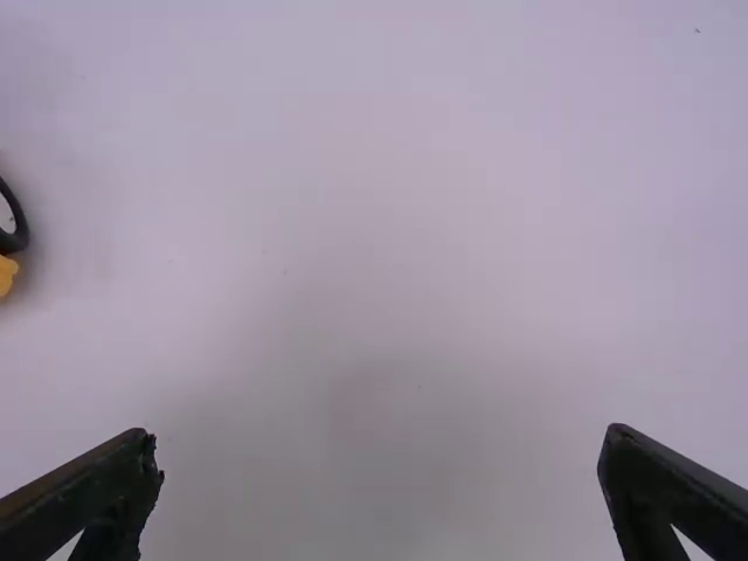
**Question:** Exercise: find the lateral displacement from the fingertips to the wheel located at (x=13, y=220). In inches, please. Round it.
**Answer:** 4 in to the left

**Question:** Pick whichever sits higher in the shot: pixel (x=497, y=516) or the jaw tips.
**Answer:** The jaw tips

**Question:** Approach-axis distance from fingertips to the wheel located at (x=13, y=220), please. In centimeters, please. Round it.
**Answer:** About 5 cm

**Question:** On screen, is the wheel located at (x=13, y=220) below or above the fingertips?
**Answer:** Above

